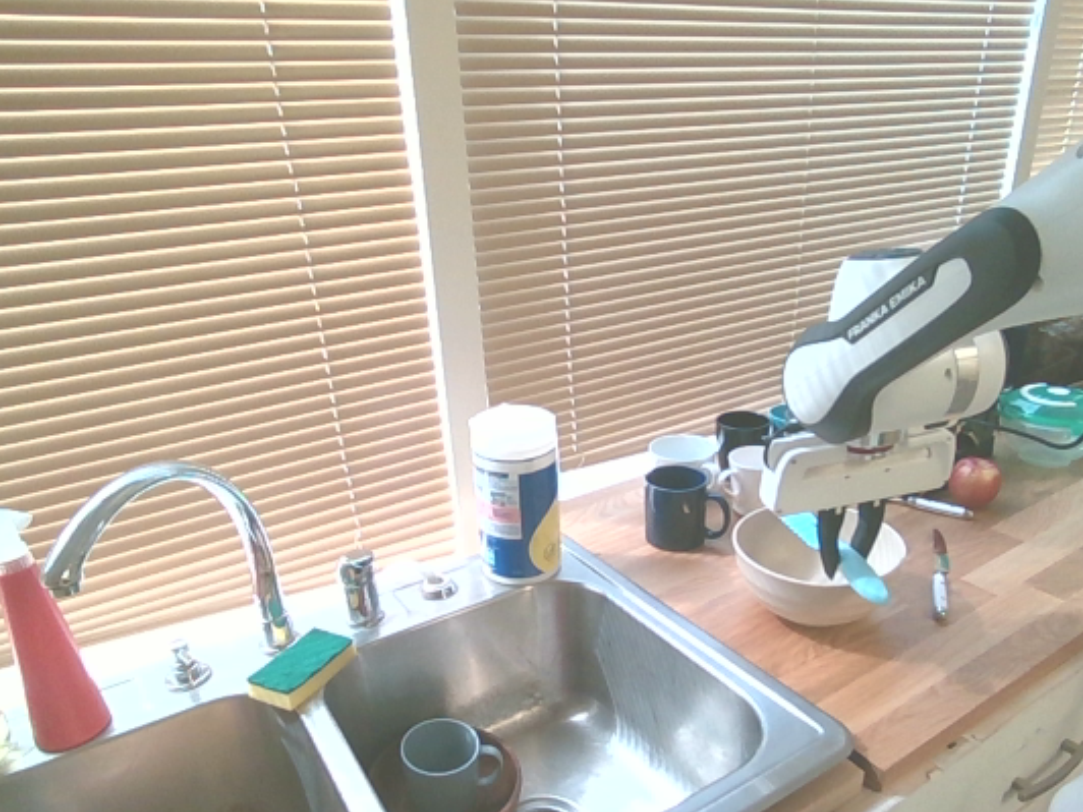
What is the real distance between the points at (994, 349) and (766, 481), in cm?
23.9
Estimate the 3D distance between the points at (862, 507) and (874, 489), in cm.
3.7
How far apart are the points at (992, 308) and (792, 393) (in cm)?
18.4
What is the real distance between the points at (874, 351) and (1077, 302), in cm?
12.9
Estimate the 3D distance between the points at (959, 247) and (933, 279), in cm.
2.7
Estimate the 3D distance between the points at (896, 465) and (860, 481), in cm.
4.0
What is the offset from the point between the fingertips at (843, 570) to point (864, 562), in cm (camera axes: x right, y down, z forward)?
1.6, -1.1, -1.5
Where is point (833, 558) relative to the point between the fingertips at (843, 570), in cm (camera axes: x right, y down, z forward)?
-2.0, -1.6, -2.6
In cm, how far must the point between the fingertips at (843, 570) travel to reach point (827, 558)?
3.8
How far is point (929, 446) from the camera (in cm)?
80.9
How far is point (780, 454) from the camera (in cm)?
78.3
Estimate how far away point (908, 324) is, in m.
0.544
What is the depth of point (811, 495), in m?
0.805
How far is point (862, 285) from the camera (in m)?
0.702
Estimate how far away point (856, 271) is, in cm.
70.5
